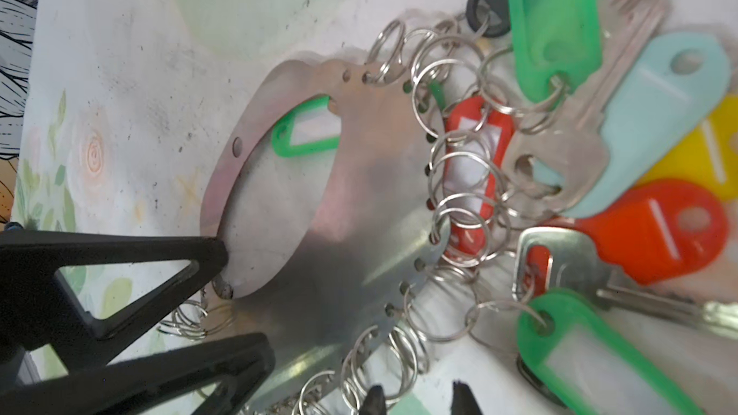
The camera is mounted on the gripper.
Find the left/right offset of the keys seen at (565, 153) relative to the tips of the gripper.
Answer: right 1.7 in
in my own camera frame should I move up or down so I'm pointing straight at the keys seen at (565, 153)
Answer: up
How far should the end effector advance along its axis to be level with the keys seen at (565, 153)?
Answer: 1.3 in
